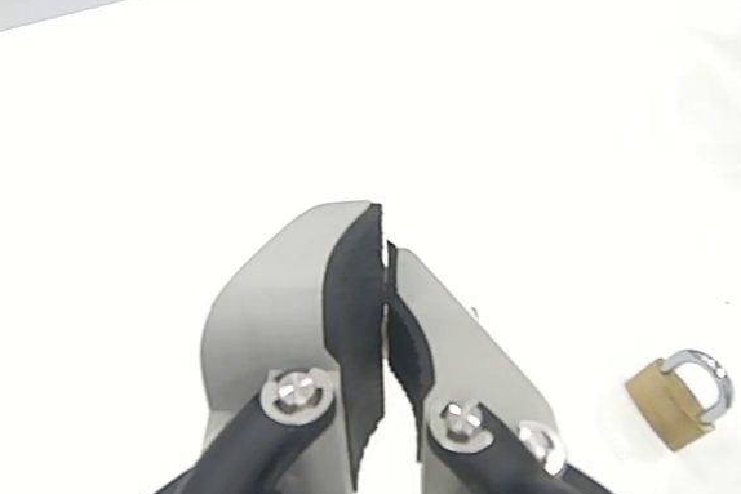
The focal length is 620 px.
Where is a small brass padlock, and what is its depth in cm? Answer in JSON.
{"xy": [678, 401], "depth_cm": 32.3}
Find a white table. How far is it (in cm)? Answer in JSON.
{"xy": [12, 195], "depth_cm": 35.3}
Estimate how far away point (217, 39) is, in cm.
45.7
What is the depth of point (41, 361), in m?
0.30
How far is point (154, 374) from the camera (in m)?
0.31
